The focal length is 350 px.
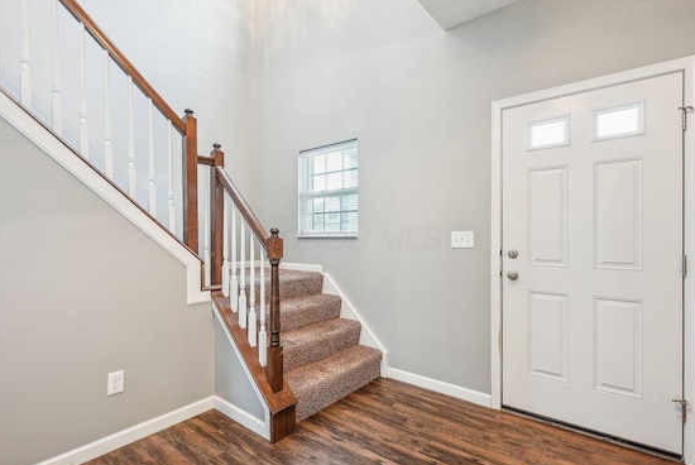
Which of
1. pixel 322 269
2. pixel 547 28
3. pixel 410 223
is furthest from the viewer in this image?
pixel 322 269

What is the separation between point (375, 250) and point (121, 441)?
6.78 ft

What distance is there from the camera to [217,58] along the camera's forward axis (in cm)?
378

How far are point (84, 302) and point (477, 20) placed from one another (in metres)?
2.97

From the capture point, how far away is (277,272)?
210cm

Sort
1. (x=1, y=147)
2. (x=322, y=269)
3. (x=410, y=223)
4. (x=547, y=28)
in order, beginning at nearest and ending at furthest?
(x=1, y=147) → (x=547, y=28) → (x=410, y=223) → (x=322, y=269)

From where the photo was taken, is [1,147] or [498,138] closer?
[1,147]

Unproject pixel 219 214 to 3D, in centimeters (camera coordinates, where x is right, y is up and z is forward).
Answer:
(-91, 13, 251)

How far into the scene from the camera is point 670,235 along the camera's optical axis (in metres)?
1.74

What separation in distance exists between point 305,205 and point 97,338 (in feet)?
7.02

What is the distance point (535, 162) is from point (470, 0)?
111 centimetres

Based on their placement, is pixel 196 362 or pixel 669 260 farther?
pixel 196 362

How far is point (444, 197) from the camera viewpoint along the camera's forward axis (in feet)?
8.35

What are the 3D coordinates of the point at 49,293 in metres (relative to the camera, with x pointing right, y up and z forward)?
(-1.48, -0.31, 1.79)

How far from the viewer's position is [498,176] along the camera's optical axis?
2.28 m

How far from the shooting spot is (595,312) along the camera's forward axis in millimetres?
1960

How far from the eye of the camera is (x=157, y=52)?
336cm

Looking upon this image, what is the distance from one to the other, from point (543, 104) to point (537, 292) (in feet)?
3.86

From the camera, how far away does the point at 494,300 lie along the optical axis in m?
2.30

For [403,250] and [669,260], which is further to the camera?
[403,250]

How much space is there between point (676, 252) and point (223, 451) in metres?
2.62

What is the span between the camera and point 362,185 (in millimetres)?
3053

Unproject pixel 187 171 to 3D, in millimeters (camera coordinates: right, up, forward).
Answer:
(-1060, 407, 2364)
